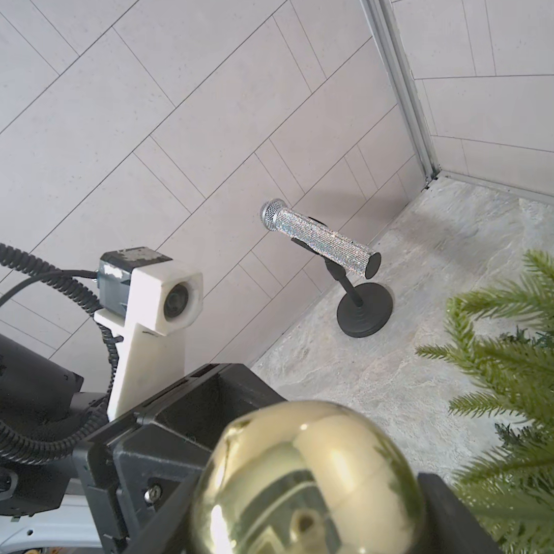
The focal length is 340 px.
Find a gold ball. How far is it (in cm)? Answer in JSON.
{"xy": [309, 506], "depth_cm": 7.0}
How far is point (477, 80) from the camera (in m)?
0.565
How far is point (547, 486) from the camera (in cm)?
14.3
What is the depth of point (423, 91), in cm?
67.4
